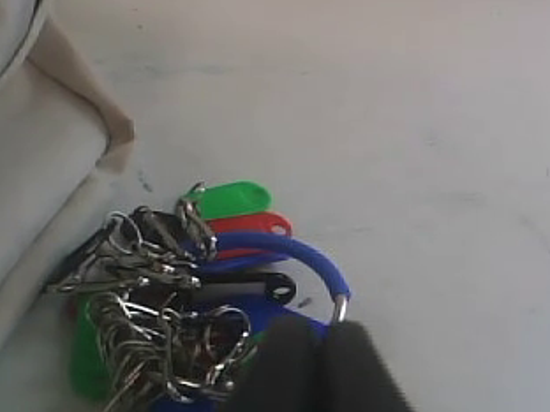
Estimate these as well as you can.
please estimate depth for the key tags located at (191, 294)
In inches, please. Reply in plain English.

The range from the camera to the key tags located at (191, 294) is 13.3 in.

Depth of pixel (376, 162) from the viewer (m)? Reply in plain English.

In this image, the depth of pixel (376, 162) is roughly 0.435 m.

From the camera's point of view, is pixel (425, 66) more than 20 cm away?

yes

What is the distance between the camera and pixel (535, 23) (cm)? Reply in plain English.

From the viewpoint of this photo, pixel (535, 23) is 57.0 cm away.

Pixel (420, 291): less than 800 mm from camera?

yes

